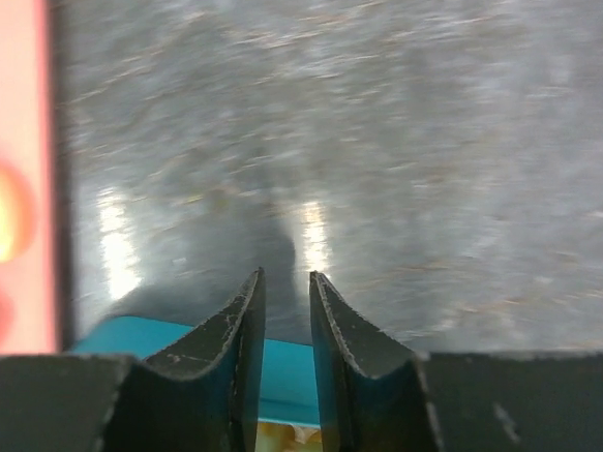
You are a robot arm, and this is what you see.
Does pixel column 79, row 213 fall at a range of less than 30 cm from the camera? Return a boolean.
True
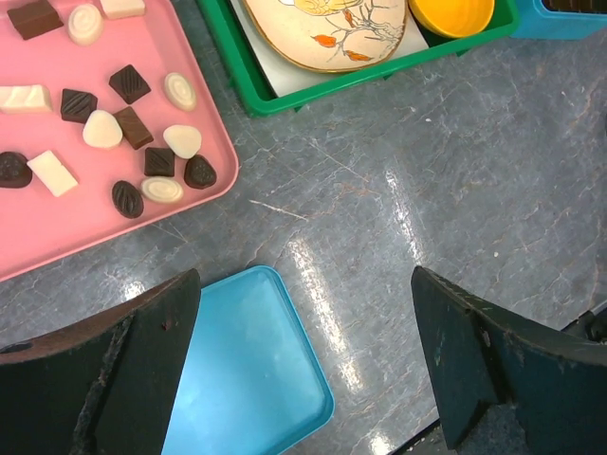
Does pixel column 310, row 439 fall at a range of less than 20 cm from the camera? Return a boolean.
False
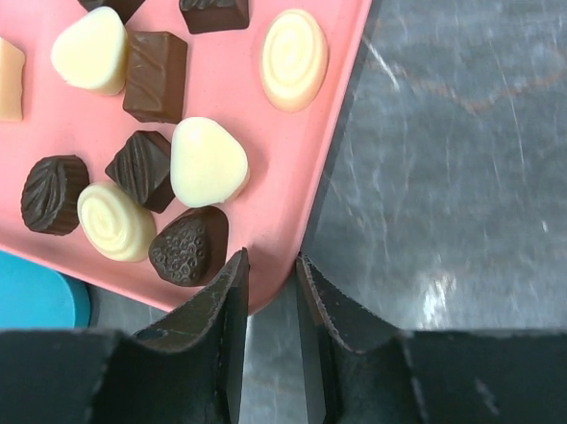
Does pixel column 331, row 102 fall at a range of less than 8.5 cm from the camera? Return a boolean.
False
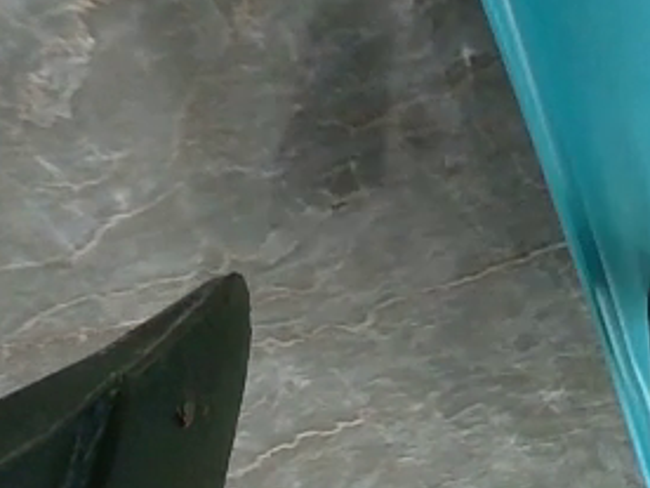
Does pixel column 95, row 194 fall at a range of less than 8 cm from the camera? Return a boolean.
False
